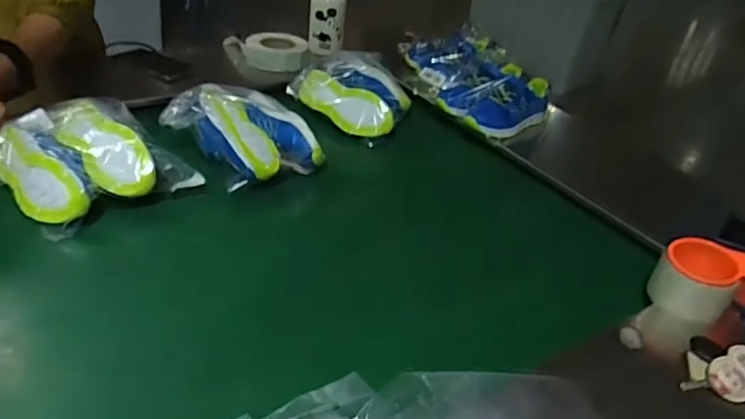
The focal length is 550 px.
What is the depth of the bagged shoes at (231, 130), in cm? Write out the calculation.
Opposite edges: (210, 83), (303, 174)
Real size ≈ 20.9 cm
Apparent size = √((303 − 210)² + (174 − 83)²) = 130 px
Distance from the camera = focal length × real size / apparent size = 550 × 20.9 / 130 = 88.4 cm
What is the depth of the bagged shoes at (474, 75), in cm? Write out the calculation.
Opposite edges: (407, 32), (534, 125)
Real size ≈ 33.5 cm
Apparent size = √((534 − 407)² + (125 − 32)²) = 157 px
Distance from the camera = focal length × real size / apparent size = 550 × 33.5 / 157 = 117.4 cm
